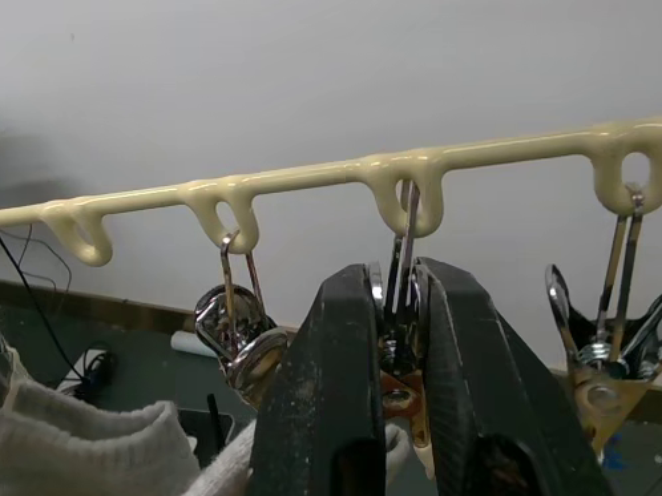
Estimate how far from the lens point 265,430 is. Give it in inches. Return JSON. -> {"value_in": 2.6}
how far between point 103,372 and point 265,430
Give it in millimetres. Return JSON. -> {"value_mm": 1287}
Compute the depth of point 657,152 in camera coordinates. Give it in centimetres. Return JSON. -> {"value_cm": 8.7}
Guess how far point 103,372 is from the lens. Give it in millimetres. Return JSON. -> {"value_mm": 1215}
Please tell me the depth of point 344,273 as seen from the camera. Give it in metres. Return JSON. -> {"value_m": 0.094}
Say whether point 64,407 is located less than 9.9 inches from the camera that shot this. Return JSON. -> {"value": true}
